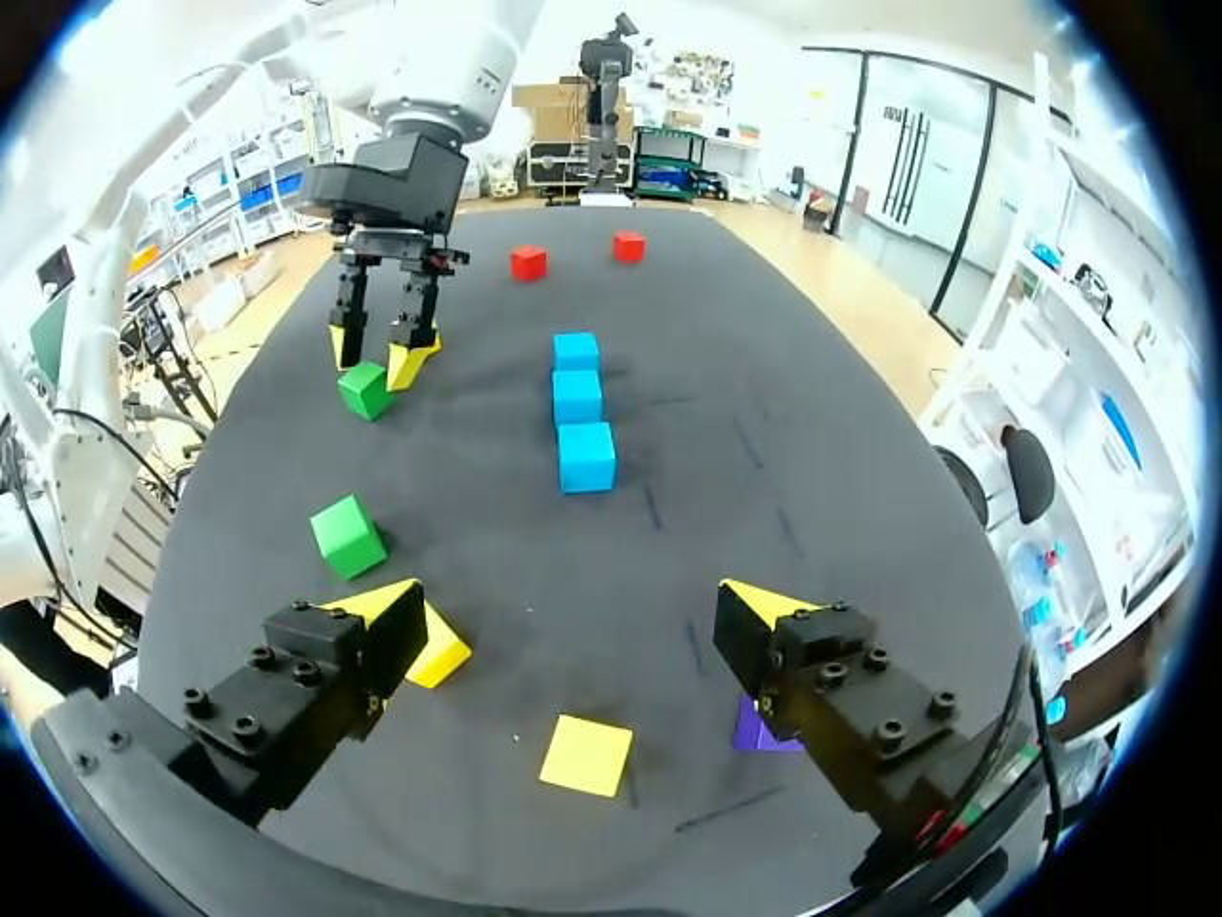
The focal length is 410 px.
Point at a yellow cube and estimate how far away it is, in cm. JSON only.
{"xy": [587, 753], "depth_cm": 12.0}
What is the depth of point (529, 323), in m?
0.36
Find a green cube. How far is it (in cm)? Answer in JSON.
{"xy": [346, 535], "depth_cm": 17.9}
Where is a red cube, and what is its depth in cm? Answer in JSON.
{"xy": [527, 262], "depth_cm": 40.8}
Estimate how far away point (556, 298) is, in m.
0.40
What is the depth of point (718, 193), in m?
3.65
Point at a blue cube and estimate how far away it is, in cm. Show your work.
Location: (587, 447)
Opposite edges: (585, 425), (589, 492)
Size in the image = √((589 - 585)² + (492 - 425)²) = 67 px
True size ≈ 3.9 cm
Distance = focal length × true size / size in the image = 410 × 3.9 / 67 = 23.9 cm
